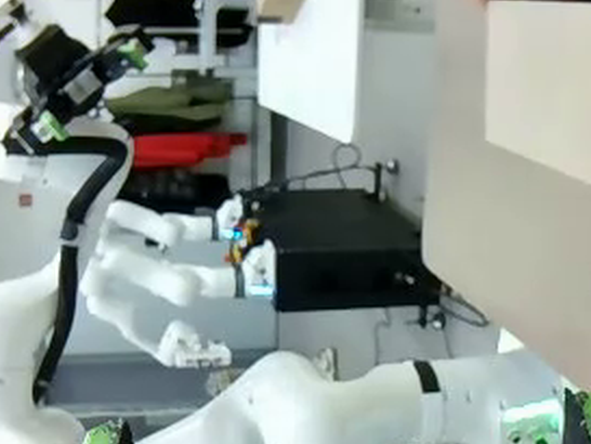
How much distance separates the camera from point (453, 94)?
0.99 meters

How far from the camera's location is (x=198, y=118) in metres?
5.61

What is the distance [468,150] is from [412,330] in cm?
240.4

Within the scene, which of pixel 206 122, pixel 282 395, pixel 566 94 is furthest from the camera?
pixel 206 122

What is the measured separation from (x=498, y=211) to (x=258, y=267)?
205.2cm

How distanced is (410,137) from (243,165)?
256.0 cm

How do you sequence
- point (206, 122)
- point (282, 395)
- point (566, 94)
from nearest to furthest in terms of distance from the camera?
point (566, 94) < point (282, 395) < point (206, 122)

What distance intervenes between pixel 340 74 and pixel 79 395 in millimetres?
3691

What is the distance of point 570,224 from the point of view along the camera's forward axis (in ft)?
2.38

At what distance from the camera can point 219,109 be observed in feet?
18.43

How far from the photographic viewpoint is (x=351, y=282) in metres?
2.84

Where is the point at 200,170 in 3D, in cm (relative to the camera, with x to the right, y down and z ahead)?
(-71.0, -38.8, 588.1)

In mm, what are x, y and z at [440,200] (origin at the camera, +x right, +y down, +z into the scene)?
(192, -29, 1043)

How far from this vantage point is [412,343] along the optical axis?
10.768 feet

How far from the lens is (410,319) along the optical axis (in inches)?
130.01

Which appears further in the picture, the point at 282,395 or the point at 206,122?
the point at 206,122

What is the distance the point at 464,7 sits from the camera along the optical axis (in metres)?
0.95

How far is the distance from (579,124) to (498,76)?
0.417 feet

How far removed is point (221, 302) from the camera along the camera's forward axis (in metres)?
3.74

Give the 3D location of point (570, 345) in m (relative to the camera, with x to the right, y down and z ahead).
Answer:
(0.265, 0.118, 0.728)

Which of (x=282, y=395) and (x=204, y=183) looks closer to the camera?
(x=282, y=395)

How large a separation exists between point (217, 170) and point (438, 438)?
5047 millimetres
